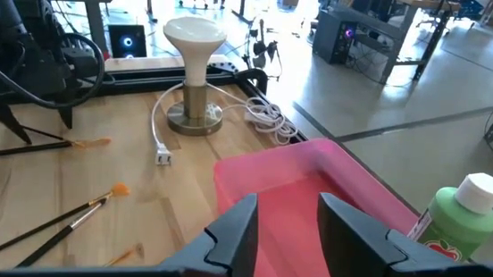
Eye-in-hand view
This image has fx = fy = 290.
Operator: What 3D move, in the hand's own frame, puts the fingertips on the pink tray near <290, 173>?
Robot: right: 2.4 cm, down: 11.7 cm, forward: 29.9 cm
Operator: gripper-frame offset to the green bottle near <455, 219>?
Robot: right: 14.2 cm, down: 7.2 cm, forward: 10.5 cm
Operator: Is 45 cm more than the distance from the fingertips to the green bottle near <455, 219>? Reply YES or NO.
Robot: YES
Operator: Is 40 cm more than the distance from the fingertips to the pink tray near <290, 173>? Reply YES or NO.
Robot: YES
